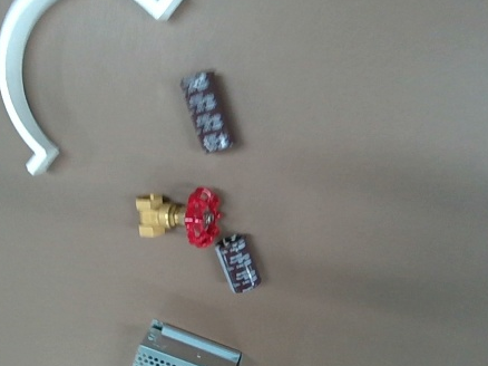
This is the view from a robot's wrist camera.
d(the red valve @ (202,209), the dark brown electrolytic capacitor @ (199,86))	97 mm.
the dark brown electrolytic capacitor @ (199,86)_width	24 mm.
length estimate for the dark brown electrolytic capacitor @ (199,86)	62 mm.
